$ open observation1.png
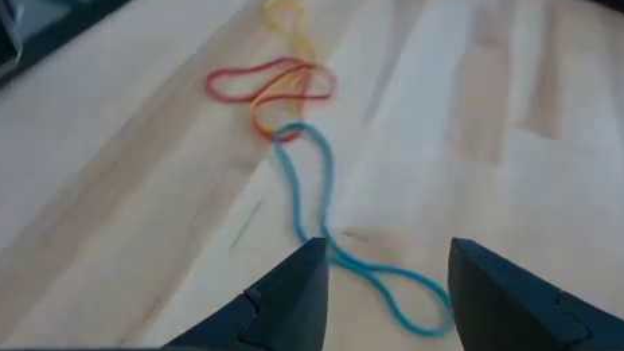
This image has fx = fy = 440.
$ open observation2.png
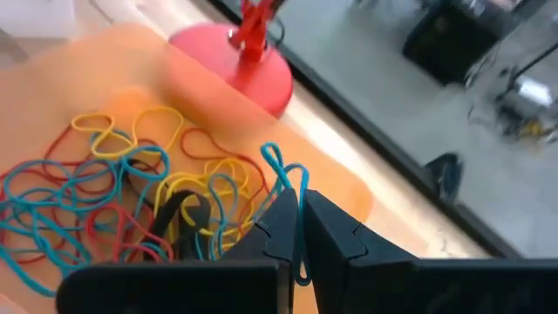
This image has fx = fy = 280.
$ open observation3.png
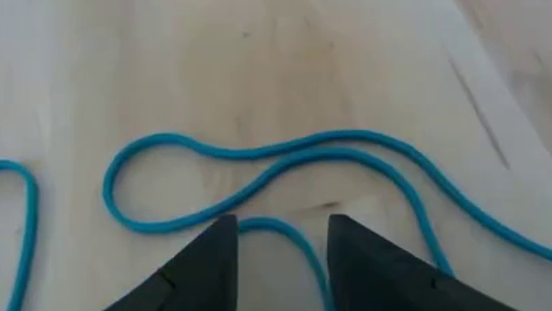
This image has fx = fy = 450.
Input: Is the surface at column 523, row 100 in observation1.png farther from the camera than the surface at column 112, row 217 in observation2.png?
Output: yes
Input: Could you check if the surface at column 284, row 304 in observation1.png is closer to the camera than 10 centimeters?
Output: yes
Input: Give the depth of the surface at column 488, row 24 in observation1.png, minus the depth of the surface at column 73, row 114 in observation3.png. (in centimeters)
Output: 25.9 centimeters
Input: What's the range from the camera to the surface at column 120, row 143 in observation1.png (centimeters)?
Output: about 23.6 centimeters
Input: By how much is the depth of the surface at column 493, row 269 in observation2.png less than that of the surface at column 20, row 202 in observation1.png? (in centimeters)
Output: 17.2 centimeters
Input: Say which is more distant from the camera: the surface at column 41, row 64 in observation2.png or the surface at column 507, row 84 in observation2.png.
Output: the surface at column 507, row 84 in observation2.png
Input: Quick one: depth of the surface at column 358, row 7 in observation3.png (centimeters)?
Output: about 14.2 centimeters
